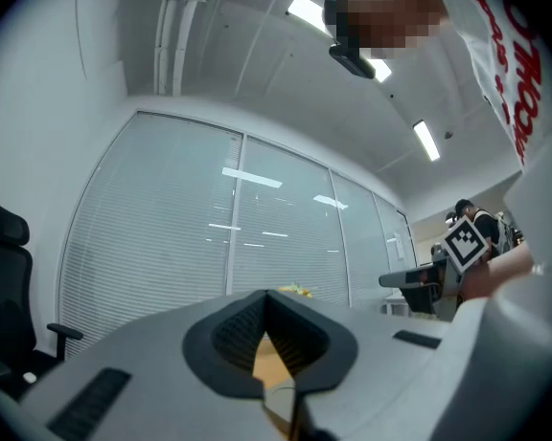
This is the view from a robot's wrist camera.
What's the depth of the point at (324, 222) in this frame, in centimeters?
129.5cm.
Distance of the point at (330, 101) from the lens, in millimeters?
1834mm.
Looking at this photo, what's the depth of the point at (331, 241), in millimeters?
1255mm.
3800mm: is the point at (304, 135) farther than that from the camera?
No.
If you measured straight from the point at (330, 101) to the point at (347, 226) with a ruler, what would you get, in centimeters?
194.8cm.
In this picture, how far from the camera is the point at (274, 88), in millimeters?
1673mm.
